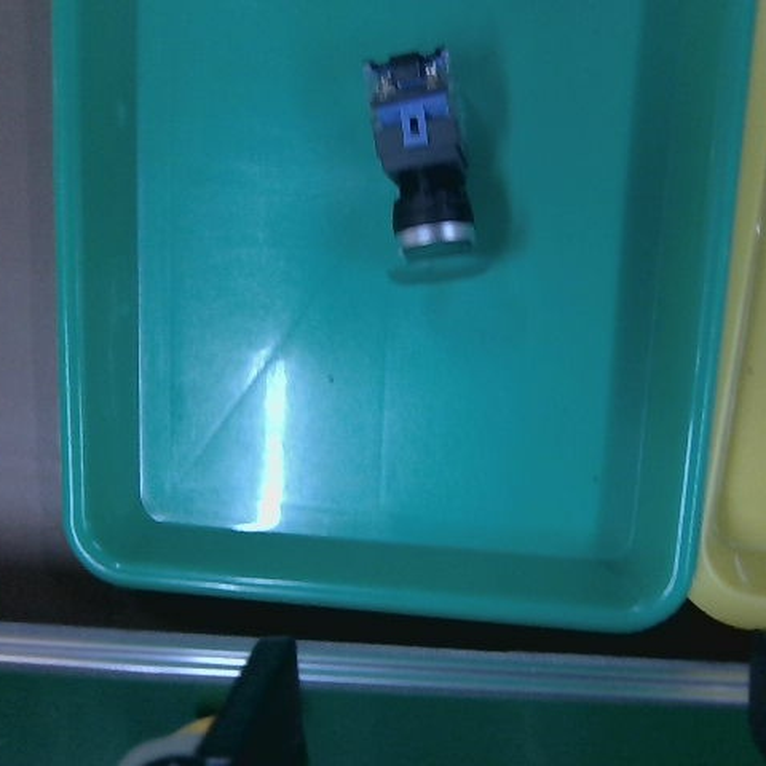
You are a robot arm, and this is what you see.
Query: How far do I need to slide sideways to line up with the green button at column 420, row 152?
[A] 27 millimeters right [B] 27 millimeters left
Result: [B]
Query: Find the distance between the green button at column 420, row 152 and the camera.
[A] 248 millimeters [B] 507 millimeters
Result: [A]
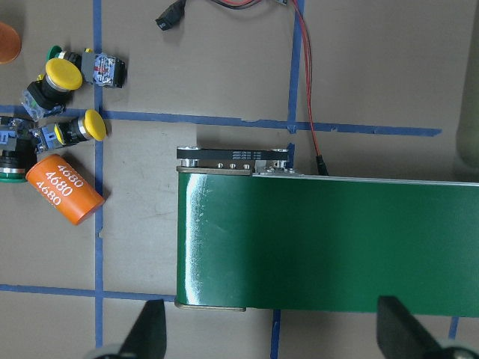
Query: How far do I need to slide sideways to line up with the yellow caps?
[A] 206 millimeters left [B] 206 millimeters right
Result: [A]
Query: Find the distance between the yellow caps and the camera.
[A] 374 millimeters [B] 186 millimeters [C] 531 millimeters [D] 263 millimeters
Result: [A]
